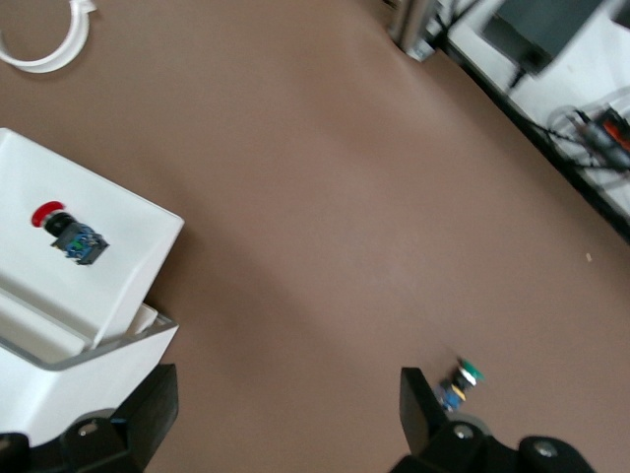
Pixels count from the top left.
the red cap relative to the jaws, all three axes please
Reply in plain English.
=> 302 mm to the left, 58 mm up and 280 mm forward, gripper frame.
